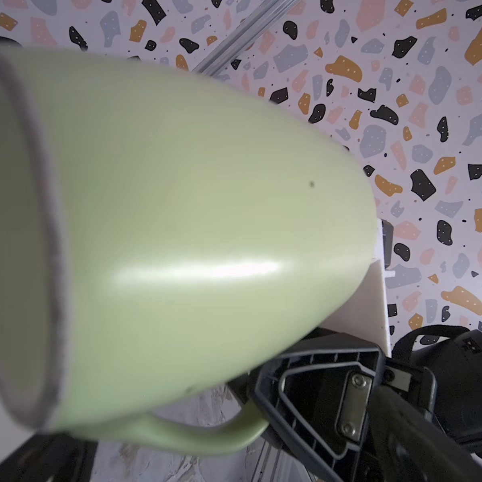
Gripper vs the handle near <240, 425> in the camera picture: move up or move down to point straight at it?

down

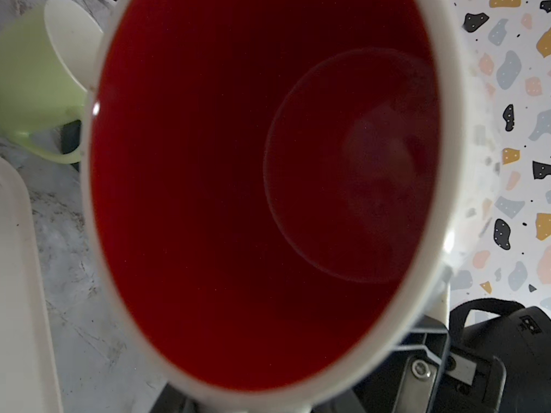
Gripper vs the green mug near <25, 81> in the camera picture: move up or move down to point straight at it?

up

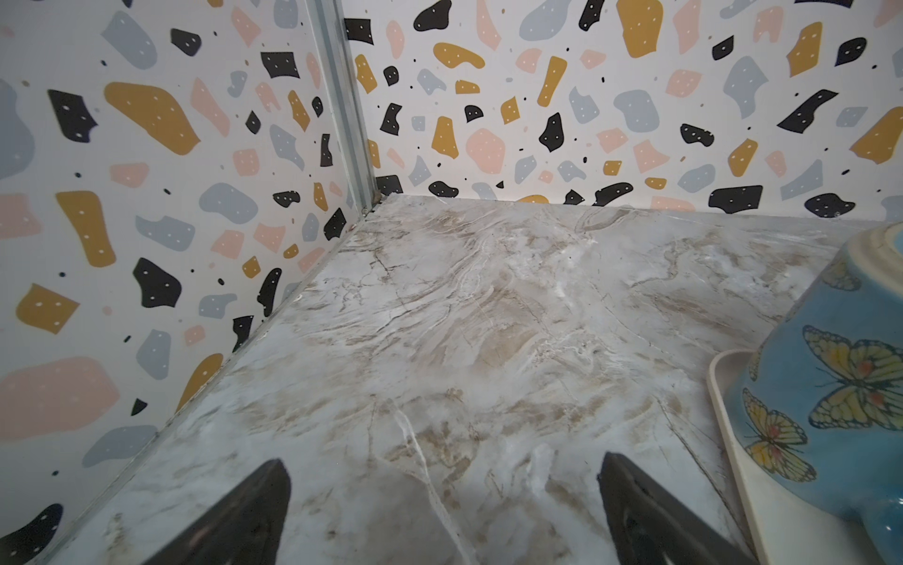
Gripper vs the tray near <797, 534> in the camera picture: move up or move down to point straight at it?

down

